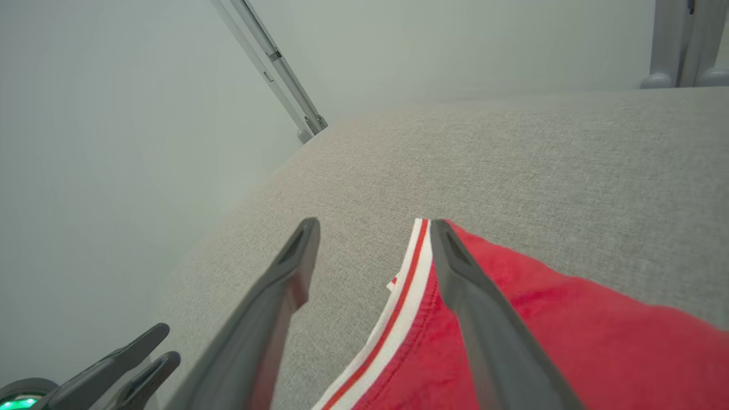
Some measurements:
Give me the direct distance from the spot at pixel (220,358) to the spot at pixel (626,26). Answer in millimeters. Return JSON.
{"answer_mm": 624}
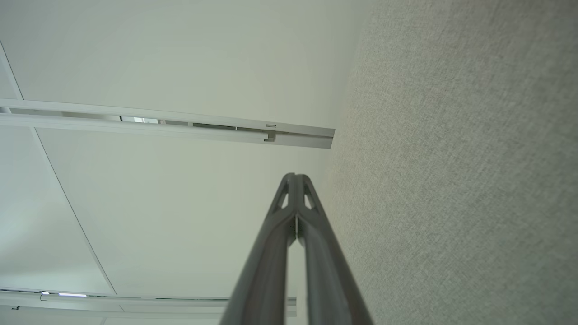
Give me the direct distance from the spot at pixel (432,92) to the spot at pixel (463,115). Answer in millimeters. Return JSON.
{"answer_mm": 38}
